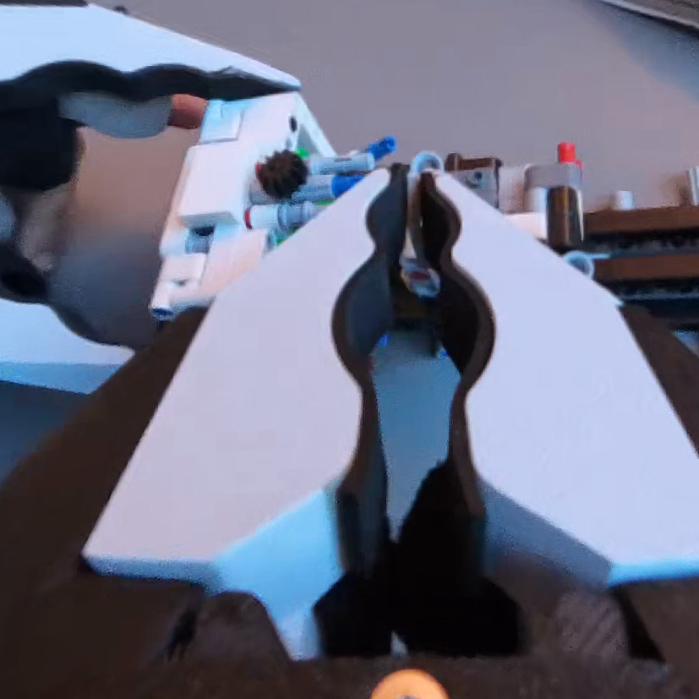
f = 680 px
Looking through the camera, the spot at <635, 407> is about 8 centimeters away.
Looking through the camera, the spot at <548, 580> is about 7 centimeters away.
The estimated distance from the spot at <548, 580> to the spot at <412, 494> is 14 centimeters.
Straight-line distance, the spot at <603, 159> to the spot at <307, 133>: 11 centimeters.
